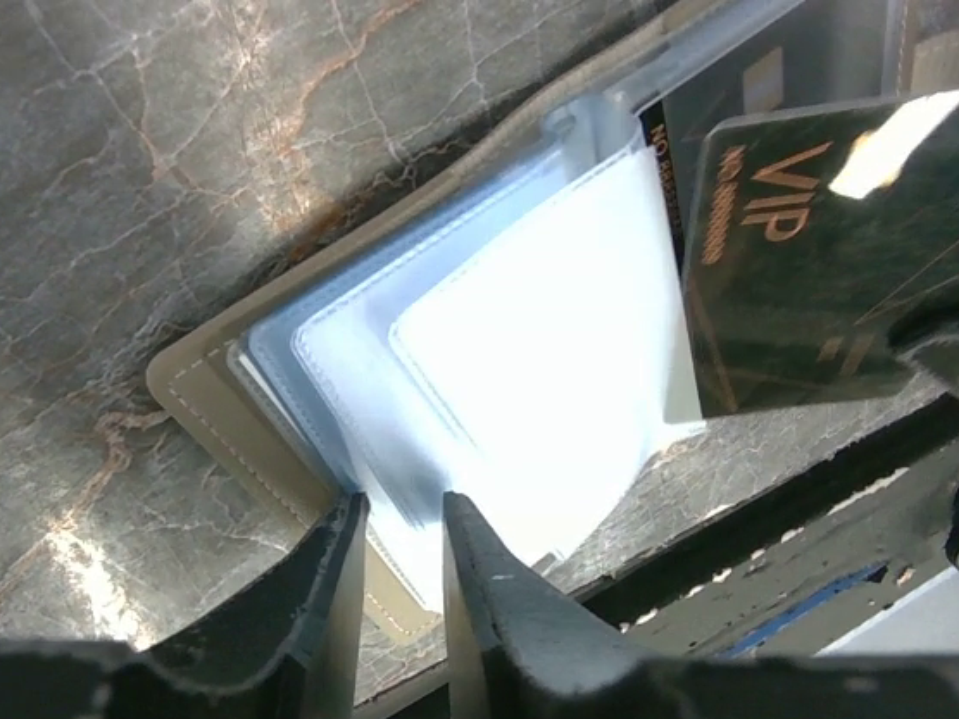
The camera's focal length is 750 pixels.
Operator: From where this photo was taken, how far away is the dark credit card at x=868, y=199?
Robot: Its depth is about 12 centimeters.
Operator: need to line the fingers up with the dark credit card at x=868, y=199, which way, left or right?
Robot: right
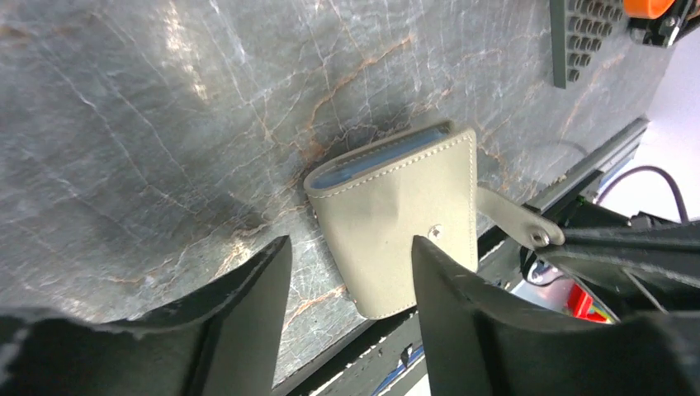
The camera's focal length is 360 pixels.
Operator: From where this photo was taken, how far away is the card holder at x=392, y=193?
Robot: Its depth is about 15 centimeters.
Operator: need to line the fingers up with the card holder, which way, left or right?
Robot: right
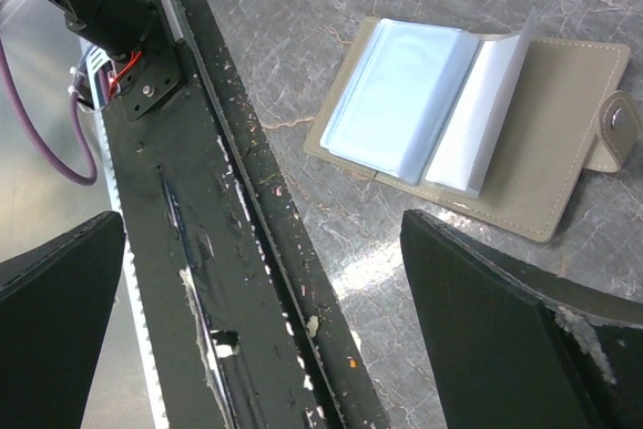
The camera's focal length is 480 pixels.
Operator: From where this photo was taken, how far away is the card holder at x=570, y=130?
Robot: Its depth is about 24 centimeters.
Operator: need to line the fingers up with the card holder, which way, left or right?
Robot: right
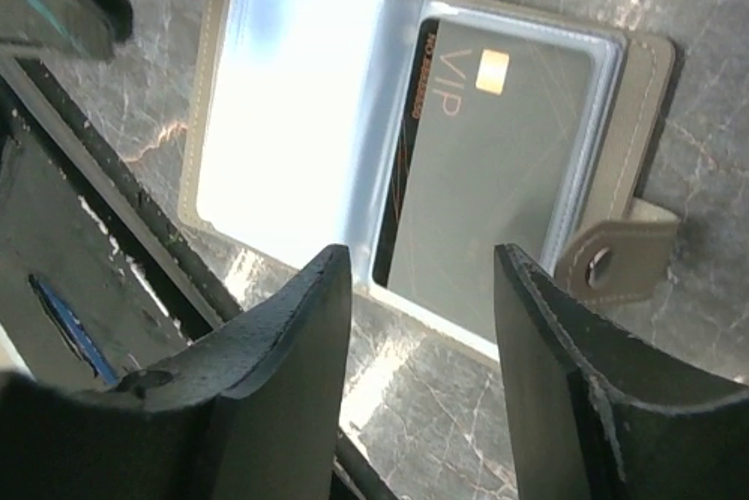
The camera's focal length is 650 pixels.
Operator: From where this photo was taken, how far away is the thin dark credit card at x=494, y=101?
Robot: Its depth is about 18 centimeters.
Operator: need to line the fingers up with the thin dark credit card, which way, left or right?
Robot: right
